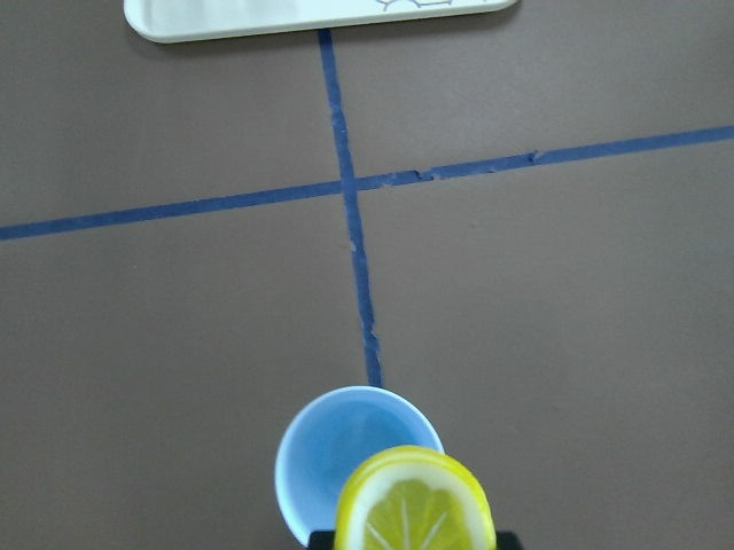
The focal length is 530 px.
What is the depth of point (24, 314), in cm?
35.0
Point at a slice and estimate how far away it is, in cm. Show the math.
Pixel: (411, 499)
Edges: (340, 497), (485, 497)
Span in the image = 485 - 340 = 145 px
Real span ≈ 4.0 cm
Distance from the camera = focal length · real span / span in the image = 530 · 4.0 / 145 = 14.6 cm
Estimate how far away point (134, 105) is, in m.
0.388
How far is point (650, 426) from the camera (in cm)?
31.9
